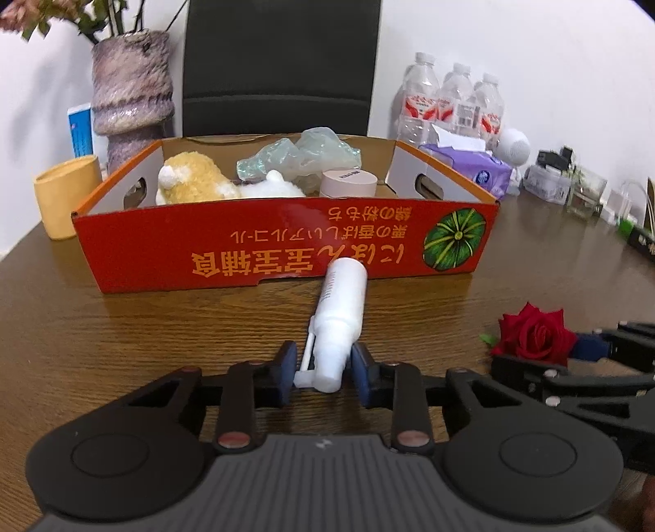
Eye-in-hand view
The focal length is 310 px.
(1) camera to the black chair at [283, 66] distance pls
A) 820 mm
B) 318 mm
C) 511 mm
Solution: B)
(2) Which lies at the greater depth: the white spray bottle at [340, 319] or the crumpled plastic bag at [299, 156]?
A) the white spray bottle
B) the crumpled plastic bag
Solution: B)
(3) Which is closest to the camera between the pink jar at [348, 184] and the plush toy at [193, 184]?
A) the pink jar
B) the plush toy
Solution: B)
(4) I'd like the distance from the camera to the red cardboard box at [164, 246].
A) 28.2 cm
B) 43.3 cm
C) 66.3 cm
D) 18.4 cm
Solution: D)
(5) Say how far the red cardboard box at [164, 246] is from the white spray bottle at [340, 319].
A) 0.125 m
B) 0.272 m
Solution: A)
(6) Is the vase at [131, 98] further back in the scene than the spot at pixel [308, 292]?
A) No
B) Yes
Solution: B)
